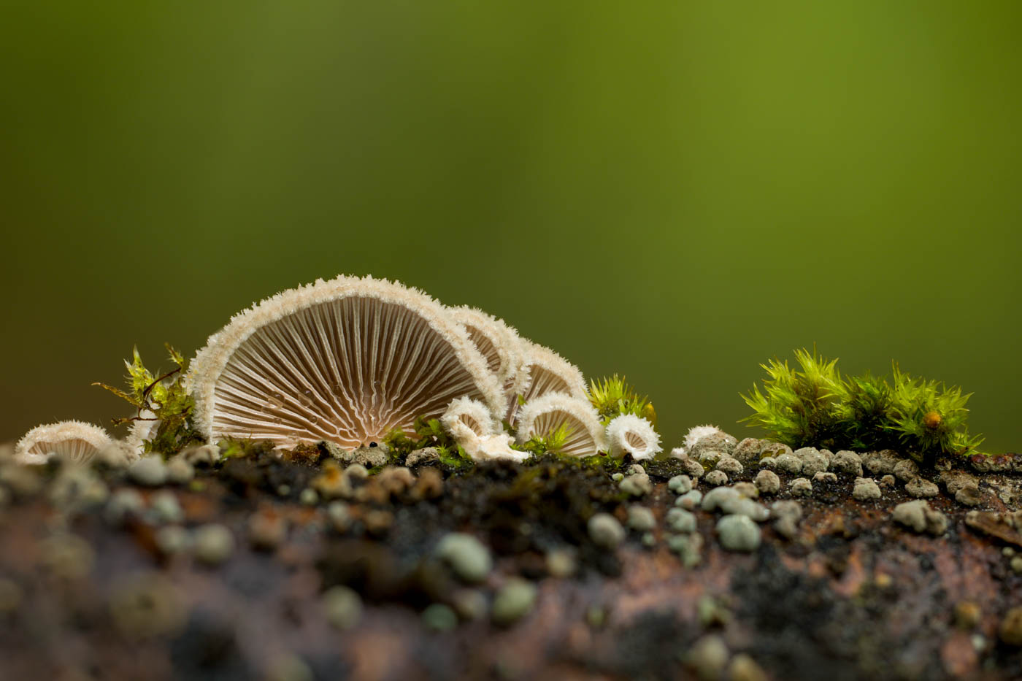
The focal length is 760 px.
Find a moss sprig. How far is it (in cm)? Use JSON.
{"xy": [858, 410], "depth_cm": 5.5}
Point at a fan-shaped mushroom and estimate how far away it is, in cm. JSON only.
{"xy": [335, 365], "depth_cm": 5.2}
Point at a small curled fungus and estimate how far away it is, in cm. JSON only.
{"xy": [61, 441], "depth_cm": 5.5}
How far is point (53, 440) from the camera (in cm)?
5.5
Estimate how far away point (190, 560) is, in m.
0.029
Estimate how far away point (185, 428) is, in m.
0.050
